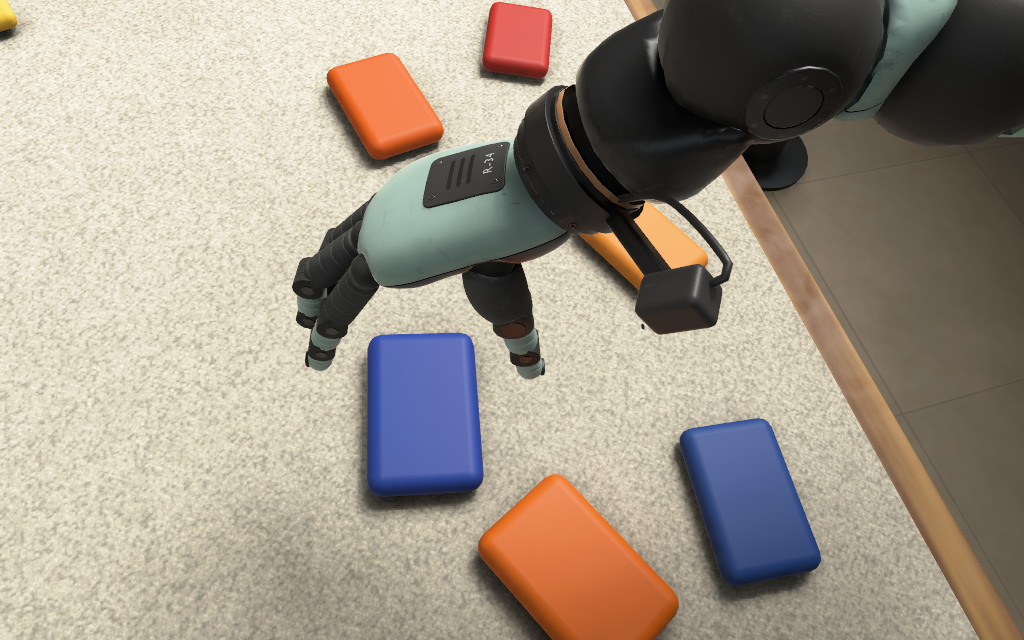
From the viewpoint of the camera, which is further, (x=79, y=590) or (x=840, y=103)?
(x=79, y=590)

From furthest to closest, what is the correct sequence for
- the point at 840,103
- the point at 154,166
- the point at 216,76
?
the point at 216,76 → the point at 154,166 → the point at 840,103

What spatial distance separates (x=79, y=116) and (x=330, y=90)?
0.23 metres

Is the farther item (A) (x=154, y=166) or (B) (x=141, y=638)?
(A) (x=154, y=166)

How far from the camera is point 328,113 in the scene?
709 mm

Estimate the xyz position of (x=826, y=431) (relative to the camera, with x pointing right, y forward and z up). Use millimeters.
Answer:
(260, 600, -92)

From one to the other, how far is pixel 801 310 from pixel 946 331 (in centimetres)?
115.9

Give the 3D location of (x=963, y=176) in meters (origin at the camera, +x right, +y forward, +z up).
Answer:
(1.147, 1.844, 0.365)

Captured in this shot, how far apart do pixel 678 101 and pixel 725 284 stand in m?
0.41

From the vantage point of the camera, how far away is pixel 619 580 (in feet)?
1.63

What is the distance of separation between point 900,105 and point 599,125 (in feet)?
0.36

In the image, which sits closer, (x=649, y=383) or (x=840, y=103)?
(x=840, y=103)

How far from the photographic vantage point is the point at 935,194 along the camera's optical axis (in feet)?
5.91

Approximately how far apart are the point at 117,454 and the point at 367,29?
19.47 inches

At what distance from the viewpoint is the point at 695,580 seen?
52.8 cm

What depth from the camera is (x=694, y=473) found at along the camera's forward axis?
0.55 metres

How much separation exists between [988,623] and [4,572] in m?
0.70

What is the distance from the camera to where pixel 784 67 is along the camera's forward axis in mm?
232

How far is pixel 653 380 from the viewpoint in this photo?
0.60 meters

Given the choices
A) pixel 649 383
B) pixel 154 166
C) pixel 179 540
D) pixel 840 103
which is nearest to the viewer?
pixel 840 103

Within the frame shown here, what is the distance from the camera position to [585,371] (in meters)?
0.60

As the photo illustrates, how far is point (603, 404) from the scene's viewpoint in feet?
1.93

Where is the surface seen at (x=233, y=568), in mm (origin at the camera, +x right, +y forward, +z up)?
(-190, 496, -170)
